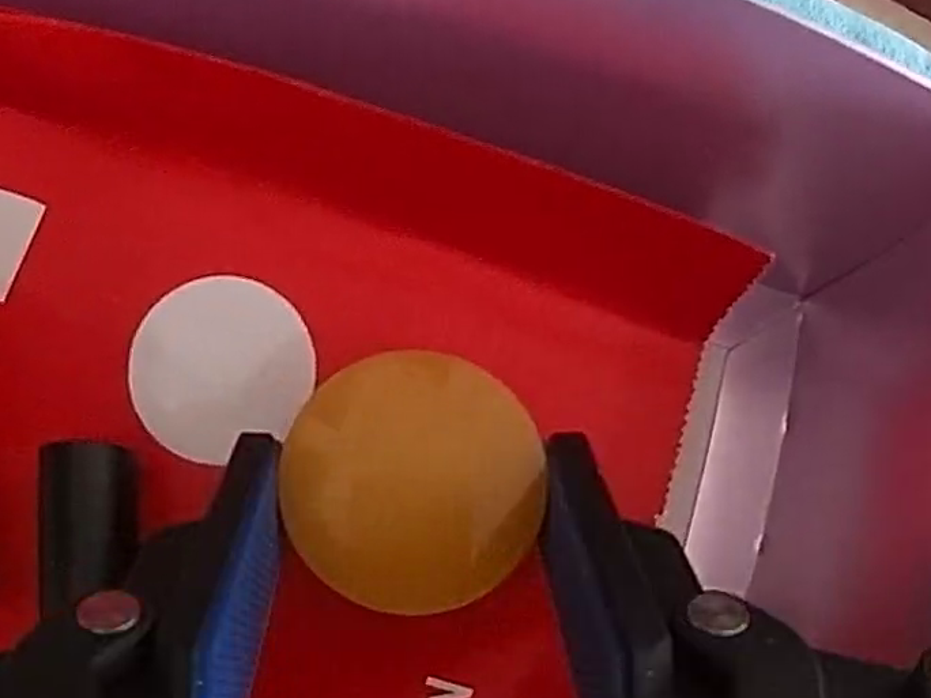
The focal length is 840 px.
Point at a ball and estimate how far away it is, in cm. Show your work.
Location: (414, 480)
Opposite edges: (279, 483), (543, 483)
Apparent span = 543 - 279 = 264 px
Real span ≈ 3.5 cm
Distance = focal length · real span / apparent span = 840 · 3.5 / 264 = 11.1 cm
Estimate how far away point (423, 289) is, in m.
0.135
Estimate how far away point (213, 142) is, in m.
0.134
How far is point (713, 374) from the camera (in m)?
0.136
